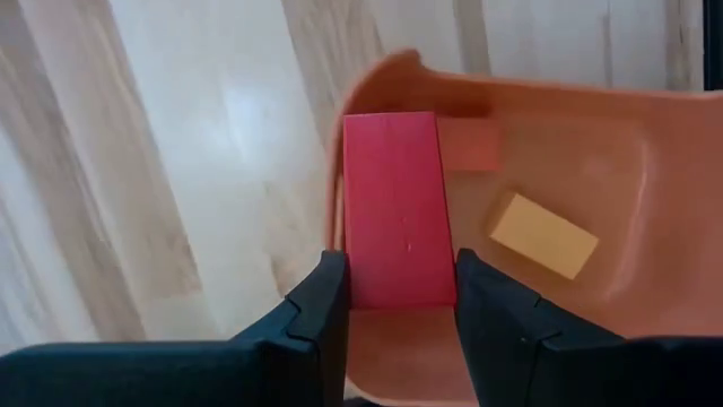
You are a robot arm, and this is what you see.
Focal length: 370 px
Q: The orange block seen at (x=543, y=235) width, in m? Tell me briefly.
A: The orange block seen at (x=543, y=235) is roughly 0.03 m across.
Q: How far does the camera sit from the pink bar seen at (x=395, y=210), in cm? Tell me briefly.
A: Along the camera's viewing axis, the pink bar seen at (x=395, y=210) is 10 cm out.
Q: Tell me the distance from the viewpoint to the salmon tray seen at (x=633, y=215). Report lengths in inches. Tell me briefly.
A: The range from the camera to the salmon tray seen at (x=633, y=215) is 9 in.
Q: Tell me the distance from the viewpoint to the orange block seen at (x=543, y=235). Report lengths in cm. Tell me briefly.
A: The orange block seen at (x=543, y=235) appears at a camera distance of 21 cm.
